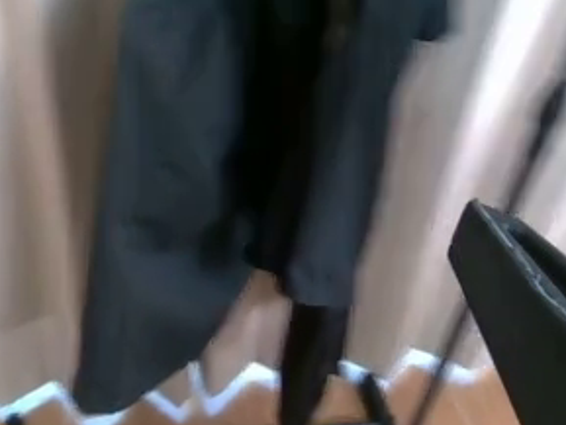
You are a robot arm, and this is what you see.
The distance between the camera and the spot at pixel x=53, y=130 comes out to 840 mm.
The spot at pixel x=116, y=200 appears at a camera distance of 442 mm.
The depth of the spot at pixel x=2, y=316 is 1047 mm.
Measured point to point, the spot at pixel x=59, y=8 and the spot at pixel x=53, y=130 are 179 mm apart.
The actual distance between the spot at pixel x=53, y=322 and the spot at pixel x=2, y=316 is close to 96 mm.
